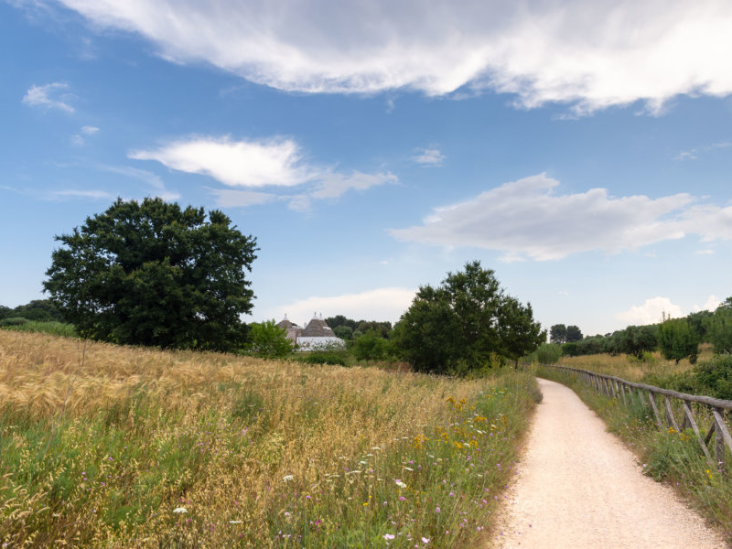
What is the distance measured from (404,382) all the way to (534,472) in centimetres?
689

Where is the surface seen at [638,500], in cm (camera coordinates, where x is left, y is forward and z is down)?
(-415, 643, 344)

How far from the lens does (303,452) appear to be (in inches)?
258

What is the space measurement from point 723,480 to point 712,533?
121 centimetres

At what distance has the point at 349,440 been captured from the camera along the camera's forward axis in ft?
21.6

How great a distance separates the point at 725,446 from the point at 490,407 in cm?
526

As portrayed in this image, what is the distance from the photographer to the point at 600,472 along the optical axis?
26.1 ft

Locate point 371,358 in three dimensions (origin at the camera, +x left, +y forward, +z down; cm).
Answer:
(-78, 5256, 1024)

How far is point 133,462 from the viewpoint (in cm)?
480

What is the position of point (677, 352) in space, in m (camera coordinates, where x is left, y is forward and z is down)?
(-28.48, 38.46, 7.18)

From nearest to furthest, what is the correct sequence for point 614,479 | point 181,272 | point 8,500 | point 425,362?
point 8,500 < point 614,479 < point 181,272 < point 425,362

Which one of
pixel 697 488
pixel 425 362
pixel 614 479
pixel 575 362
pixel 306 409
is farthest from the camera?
pixel 575 362

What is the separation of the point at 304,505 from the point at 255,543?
0.70 m

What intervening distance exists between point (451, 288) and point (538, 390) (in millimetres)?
14493

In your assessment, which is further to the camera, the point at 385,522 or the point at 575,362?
the point at 575,362

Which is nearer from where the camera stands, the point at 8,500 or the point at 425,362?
the point at 8,500

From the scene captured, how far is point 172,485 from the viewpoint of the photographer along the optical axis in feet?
15.9

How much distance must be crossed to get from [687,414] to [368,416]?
626cm

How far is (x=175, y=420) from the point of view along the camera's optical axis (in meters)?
6.73

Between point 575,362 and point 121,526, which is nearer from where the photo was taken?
point 121,526

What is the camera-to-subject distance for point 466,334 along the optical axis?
3362 centimetres

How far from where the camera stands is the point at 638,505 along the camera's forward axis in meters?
6.21

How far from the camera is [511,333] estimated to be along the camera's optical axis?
39.1m
